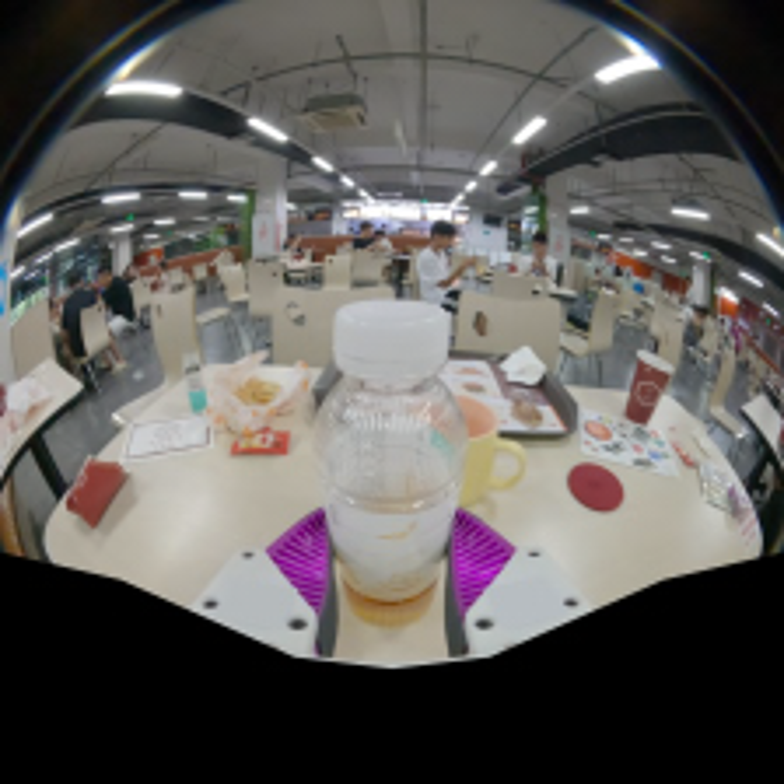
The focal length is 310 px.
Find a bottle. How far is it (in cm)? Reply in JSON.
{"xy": [390, 435], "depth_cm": 8.7}
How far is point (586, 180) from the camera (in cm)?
436.2
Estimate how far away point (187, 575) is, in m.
0.194
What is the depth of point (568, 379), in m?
2.497
